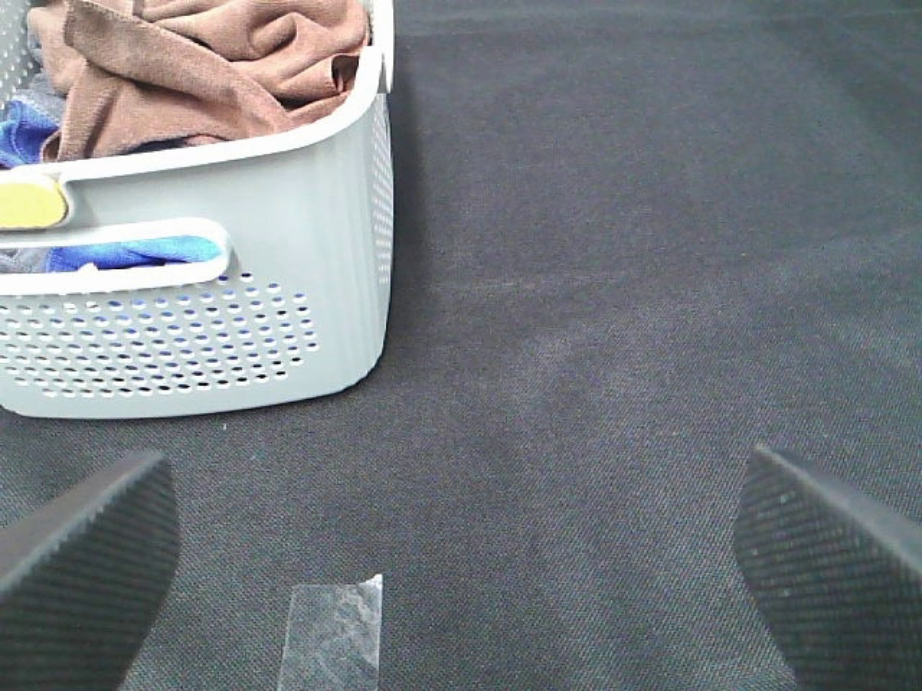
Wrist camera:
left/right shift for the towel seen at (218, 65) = left: 14.3 cm
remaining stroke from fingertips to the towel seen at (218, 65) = 36.7 cm
